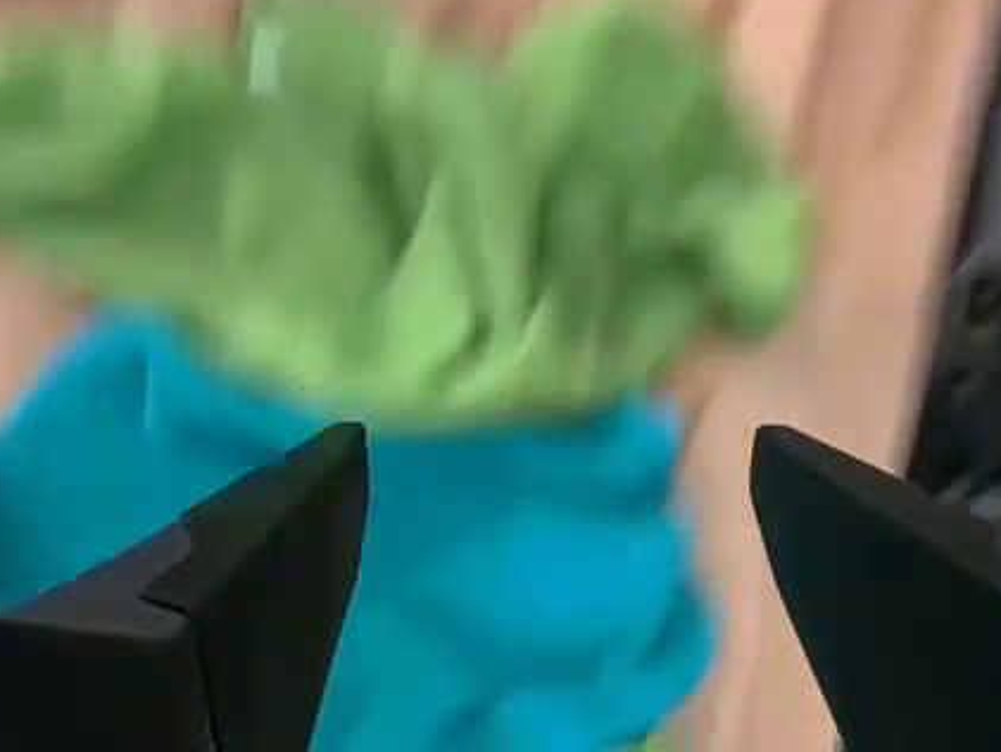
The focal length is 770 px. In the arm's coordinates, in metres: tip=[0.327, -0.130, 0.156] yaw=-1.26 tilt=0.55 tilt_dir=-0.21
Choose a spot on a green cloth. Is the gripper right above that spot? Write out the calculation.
Green cloth: pixel (438, 229)
Where the gripper would land: (399, 441)
Offset right in the picture ≈ 0.009 m
Offset up in the picture ≈ 0.067 m
Picture right, in the arm's axes = (cos(yaw), sin(yaw)) = (cos(-1.26), sin(-1.26)) = (0.306, -0.952)
Picture up, in the arm's axes = (-sin(yaw), cos(yaw)) = (0.952, 0.306)
Move = offset right × picture right + offset up × picture up = 0.009 × (0.306, -0.952) + 0.067 × (0.952, 0.306) = (0.067, 0.012) m
New position = tip + move = (0.327, -0.130) + (0.067, 0.012) = (0.394, -0.118) m
Distance to move = √(0.067² + 0.012²) = 0.068 m
Lined up (within 0.02 m)? 0.068 ≥ 0.02, so no
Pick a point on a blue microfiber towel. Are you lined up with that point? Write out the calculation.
Blue microfiber towel: pixel (529, 634)
Where the gripper would land: (399, 441)
Offset right in the picture ≈ 0.049 m
Offset up in the picture ≈ -0.068 m
Picture right, in the arm's axes = (cos(yaw), sin(yaw)) = (cos(-1.26), sin(-1.26)) = (0.306, -0.952)
Picture up, in the arm's axes = (-sin(yaw), cos(yaw)) = (0.952, 0.306)
Move = offset right × picture right + offset up × picture up = 0.049 × (0.306, -0.952) + (-0.068) × (0.952, 0.306) = (-0.050, -0.067) m
New position = tip + move = (0.327, -0.130) + (-0.050, -0.067) = (0.277, -0.197) m
Distance to move = √((-0.050)² + (-0.067)²) = 0.084 m
Lined up (within 0.02 m)? 0.084 ≥ 0.02, so no
